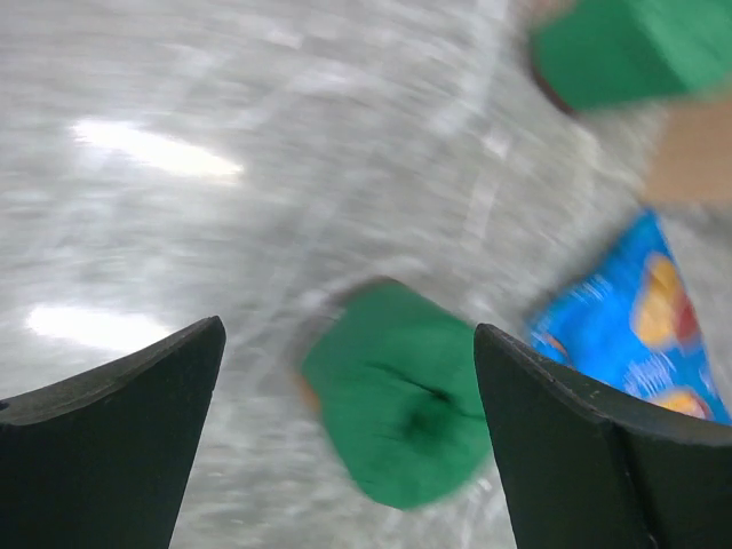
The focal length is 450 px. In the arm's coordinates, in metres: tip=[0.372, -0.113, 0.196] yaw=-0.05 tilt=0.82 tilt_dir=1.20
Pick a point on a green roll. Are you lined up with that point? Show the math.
Green roll: pixel (390, 372)
Going straight down, the gripper lands at: (277, 274)
Error right in the image ≈ 0.044 m
Error up in the image ≈ -0.041 m
Image right, in the arm's axes = (cos(yaw), sin(yaw)) = (cos(-0.05), sin(-0.05)) = (0.999, -0.050)
Image up, in the arm's axes = (-sin(yaw), cos(yaw)) = (0.050, 0.999)
Move = error right * image right + error up * image up = 0.044 * (0.999, -0.050) + (-0.041) * (0.050, 0.999) = (0.042, -0.043) m
New position = tip + move = (0.372, -0.113) + (0.042, -0.043) = (0.414, -0.156) m
Distance to move = sqrt(0.042^2 + (-0.043)^2) = 0.060 m
Lined up (within 0.02 m)? 0.060 >= 0.02, so no
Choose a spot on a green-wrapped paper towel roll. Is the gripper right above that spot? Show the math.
Green-wrapped paper towel roll: pixel (611, 52)
Going straight down, the gripper lands at: (277, 274)
Error right in the image ≈ 0.198 m
Error up in the image ≈ 0.146 m
Image right, in the arm's axes = (cos(yaw), sin(yaw)) = (cos(-0.05), sin(-0.05)) = (0.999, -0.050)
Image up, in the arm's axes = (-sin(yaw), cos(yaw)) = (0.050, 0.999)
Move = error right * image right + error up * image up = 0.198 * (0.999, -0.050) + 0.146 * (0.050, 0.999) = (0.205, 0.136) m
New position = tip + move = (0.372, -0.113) + (0.205, 0.136) = (0.577, 0.023) m
Distance to move = sqrt(0.205^2 + 0.136^2) = 0.246 m
Lined up (within 0.02 m)? 0.246 >= 0.02, so no
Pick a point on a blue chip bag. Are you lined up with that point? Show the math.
Blue chip bag: pixel (623, 326)
Going straight down, the gripper lands at: (277, 274)
Error right in the image ≈ 0.273 m
Error up in the image ≈ -0.044 m
Image right, in the arm's axes = (cos(yaw), sin(yaw)) = (cos(-0.05), sin(-0.05)) = (0.999, -0.050)
Image up, in the arm's axes = (-sin(yaw), cos(yaw)) = (0.050, 0.999)
Move = error right * image right + error up * image up = 0.273 * (0.999, -0.050) + (-0.044) * (0.050, 0.999) = (0.271, -0.058) m
New position = tip + move = (0.372, -0.113) + (0.271, -0.058) = (0.643, -0.171) m
Distance to move = sqrt(0.271^2 + (-0.058)^2) = 0.277 m
Lined up (within 0.02 m)? 0.277 >= 0.02, so no
